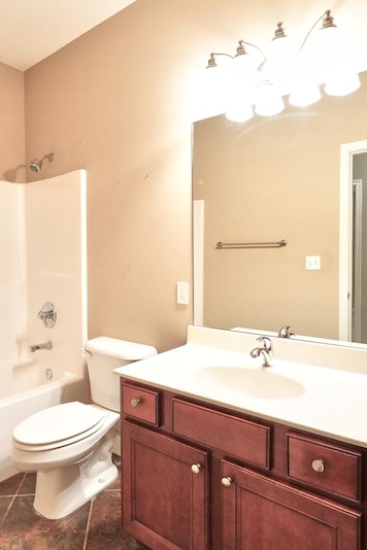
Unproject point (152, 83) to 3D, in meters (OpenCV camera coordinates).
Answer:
(-0.18, -1.08, 2.03)

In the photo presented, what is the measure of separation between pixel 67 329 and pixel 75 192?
93cm

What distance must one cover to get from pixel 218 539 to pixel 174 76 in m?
2.07

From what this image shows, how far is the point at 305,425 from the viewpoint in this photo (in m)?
1.01

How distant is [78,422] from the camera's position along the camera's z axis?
70.3 inches

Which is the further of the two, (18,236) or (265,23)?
(18,236)

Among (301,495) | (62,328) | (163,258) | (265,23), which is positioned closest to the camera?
(301,495)

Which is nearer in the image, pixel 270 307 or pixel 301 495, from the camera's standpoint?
pixel 301 495

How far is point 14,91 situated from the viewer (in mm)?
2748

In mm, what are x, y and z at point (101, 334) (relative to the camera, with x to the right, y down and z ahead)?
(-538, 379, 2355)

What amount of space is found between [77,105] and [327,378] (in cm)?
222

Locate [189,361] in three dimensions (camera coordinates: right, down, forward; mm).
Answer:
(18, 373, 1615)

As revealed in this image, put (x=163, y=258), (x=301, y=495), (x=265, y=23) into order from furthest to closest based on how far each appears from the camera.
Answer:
(x=163, y=258)
(x=265, y=23)
(x=301, y=495)

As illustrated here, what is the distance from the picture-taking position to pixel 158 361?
1.60 metres

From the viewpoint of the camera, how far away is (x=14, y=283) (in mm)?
2690

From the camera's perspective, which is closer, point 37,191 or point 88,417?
point 88,417

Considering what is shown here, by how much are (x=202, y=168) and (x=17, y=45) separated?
5.72ft

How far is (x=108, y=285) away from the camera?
2.30 m

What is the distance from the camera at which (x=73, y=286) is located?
243 cm

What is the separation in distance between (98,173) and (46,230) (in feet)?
2.04

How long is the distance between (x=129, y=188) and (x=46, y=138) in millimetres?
976

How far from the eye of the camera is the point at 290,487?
3.46 feet

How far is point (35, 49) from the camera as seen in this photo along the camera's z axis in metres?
2.51
